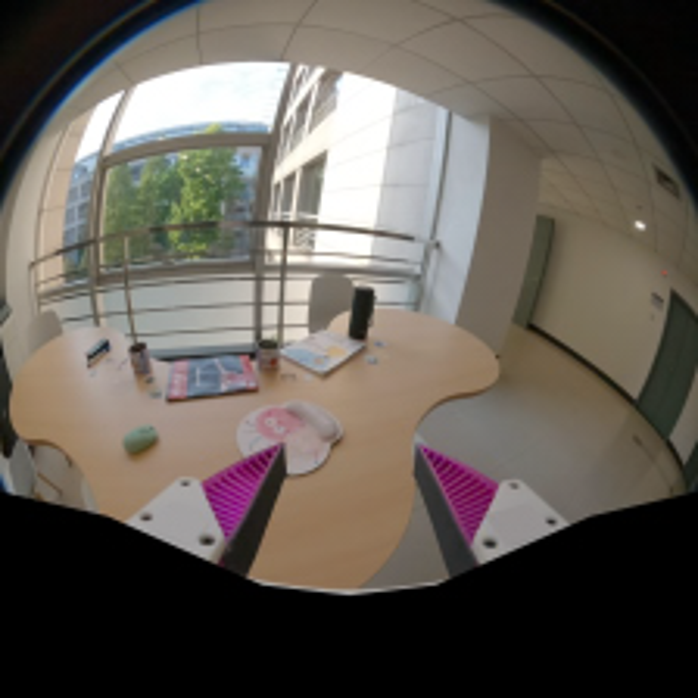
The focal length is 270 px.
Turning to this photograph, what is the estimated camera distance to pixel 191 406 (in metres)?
0.619

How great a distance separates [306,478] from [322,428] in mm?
140

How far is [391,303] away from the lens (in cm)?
266.9

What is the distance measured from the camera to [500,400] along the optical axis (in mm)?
2260

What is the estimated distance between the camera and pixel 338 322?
49.74 inches

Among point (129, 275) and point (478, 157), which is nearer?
point (129, 275)

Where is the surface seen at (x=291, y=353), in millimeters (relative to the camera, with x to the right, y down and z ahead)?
(-200, 19, 924)

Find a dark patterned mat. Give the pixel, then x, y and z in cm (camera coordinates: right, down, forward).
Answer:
(213, 375), at (-41.0, 8.3, 74.9)

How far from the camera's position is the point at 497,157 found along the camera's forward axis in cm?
167.0

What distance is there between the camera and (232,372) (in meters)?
0.777

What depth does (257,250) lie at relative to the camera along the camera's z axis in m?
1.908

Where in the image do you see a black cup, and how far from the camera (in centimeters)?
(359, 313), 107.9 centimeters

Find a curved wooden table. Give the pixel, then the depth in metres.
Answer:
(375, 406), 0.747 metres

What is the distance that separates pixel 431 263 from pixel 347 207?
1.937 meters

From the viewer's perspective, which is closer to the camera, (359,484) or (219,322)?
(359,484)

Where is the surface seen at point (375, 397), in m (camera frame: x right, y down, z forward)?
(0.076, 0.144, 0.789)

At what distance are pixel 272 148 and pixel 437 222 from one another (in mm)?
1647

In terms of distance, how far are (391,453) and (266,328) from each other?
6.001 feet

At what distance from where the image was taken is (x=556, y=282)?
12.855 ft

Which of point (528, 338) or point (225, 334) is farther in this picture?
point (528, 338)
